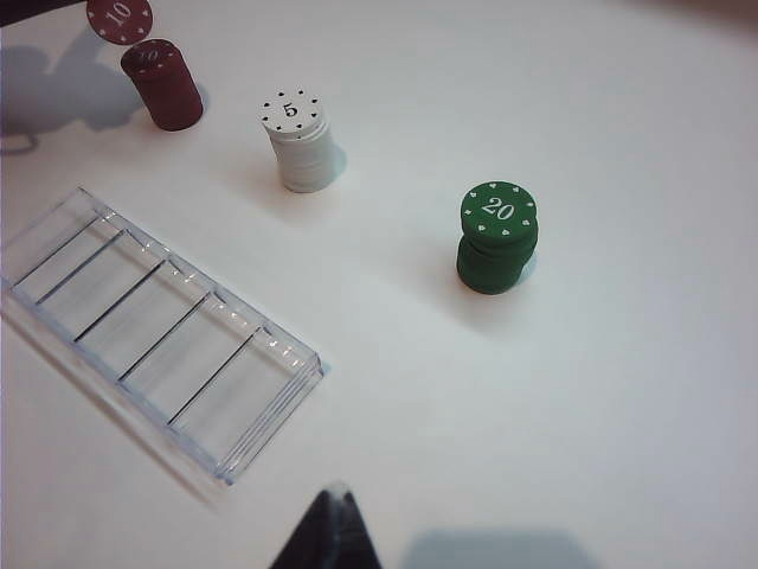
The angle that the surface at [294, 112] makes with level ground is 1°.
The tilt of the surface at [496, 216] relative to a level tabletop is 1°.
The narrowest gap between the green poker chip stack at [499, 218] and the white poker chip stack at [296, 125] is 103 mm.
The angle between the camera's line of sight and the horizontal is 58°.
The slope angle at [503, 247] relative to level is 89°.
